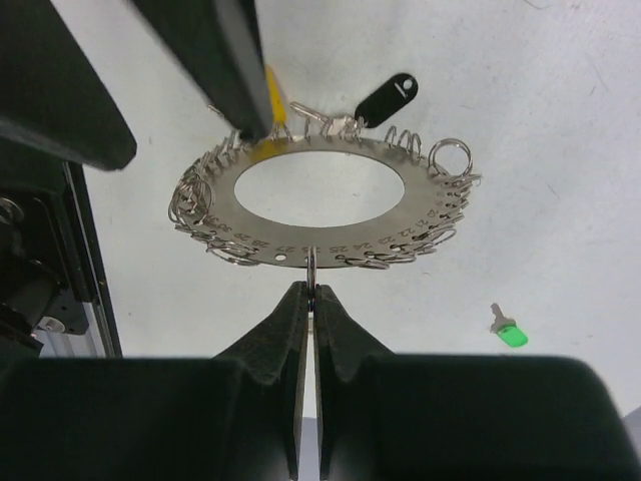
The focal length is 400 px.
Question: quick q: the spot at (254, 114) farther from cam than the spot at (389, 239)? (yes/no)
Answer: no

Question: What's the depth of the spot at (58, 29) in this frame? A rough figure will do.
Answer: The depth is 9 centimetres.

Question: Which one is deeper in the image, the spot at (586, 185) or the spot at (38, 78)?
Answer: My answer is the spot at (586, 185).

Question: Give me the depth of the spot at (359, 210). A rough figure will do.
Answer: I'd estimate 34 centimetres.

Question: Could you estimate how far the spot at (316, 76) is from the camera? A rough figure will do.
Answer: Around 27 centimetres.

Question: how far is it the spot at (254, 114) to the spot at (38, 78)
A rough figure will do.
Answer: ~4 centimetres

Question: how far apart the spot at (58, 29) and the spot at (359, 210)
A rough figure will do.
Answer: About 27 centimetres.

